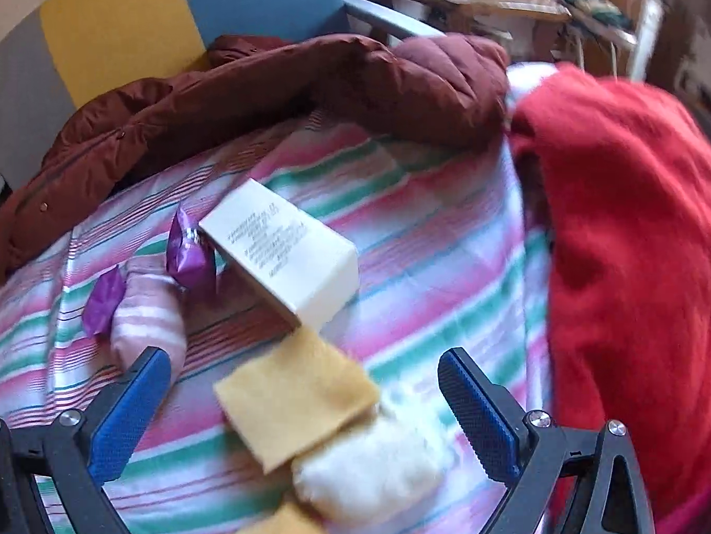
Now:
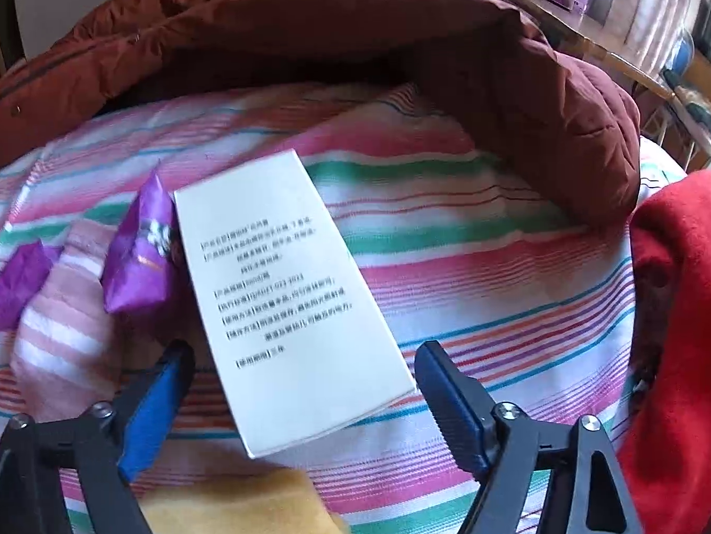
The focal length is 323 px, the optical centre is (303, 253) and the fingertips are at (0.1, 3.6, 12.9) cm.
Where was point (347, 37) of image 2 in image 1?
[265, 95]
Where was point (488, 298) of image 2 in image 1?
[398, 217]
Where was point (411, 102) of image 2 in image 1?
[321, 121]
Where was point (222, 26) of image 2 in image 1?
[182, 112]
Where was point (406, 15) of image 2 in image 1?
[294, 68]
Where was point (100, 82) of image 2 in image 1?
[107, 171]
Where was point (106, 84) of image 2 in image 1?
[113, 171]
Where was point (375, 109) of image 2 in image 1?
[299, 134]
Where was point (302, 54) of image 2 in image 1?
[240, 115]
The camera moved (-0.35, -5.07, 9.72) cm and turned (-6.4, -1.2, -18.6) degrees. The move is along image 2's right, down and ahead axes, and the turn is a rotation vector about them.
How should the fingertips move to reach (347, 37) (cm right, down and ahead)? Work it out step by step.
In image 1: (265, 95)
Lens distortion: too large to triangulate
Depth by eye: about 16.8 cm
Right of the camera: about 2.8 cm
Down from the camera: about -13.6 cm
From the fingertips = (right, down, depth) - fingertips = (2.8, -13.6, 16.8) - (0.1, 3.6, 12.9) = (2.7, -17.2, 3.9) cm
Between the fingers? no
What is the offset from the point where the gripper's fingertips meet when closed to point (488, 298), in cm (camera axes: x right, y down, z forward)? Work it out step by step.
In image 1: (398, 217)
Lens distortion: too large to triangulate
Depth by eye: about 14.1 cm
Right of the camera: about 9.2 cm
Down from the camera: about 2.3 cm
From the fingertips = (right, down, depth) - fingertips = (9.2, 2.3, 14.1) - (0.1, 3.6, 12.9) = (9.1, -1.3, 1.2) cm
Between the fingers? no
